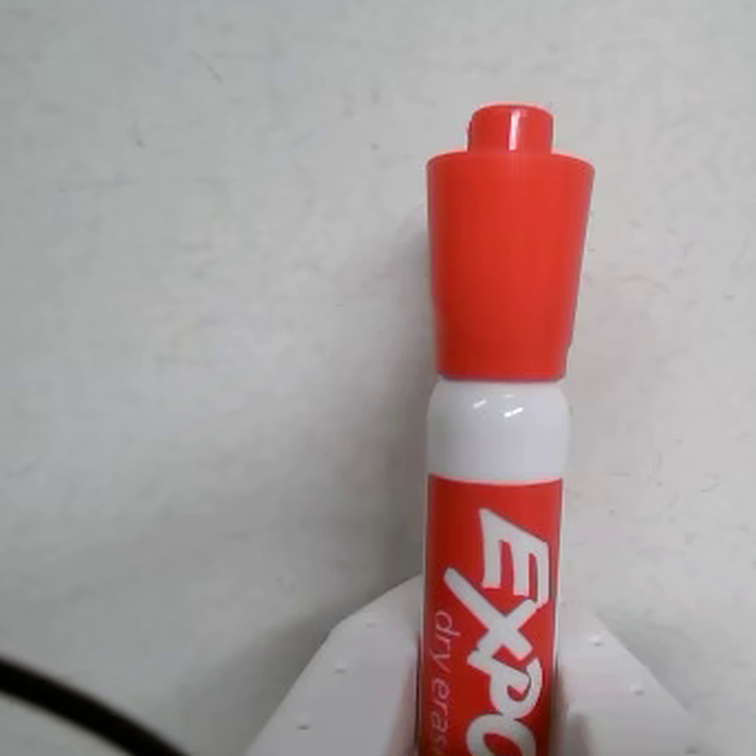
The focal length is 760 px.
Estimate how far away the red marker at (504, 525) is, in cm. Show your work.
True size ≈ 1.7 cm
Opposite edges: (428, 524), (558, 526)
Size in pixels = √((558 - 428)² + (526 - 524)²) = 130 px
Distance = focal length · true size / size in pixels = 760 · 1.7 / 130 = 9.9 cm
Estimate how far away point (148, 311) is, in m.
0.116
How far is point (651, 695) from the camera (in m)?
0.103
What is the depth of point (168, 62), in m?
0.105
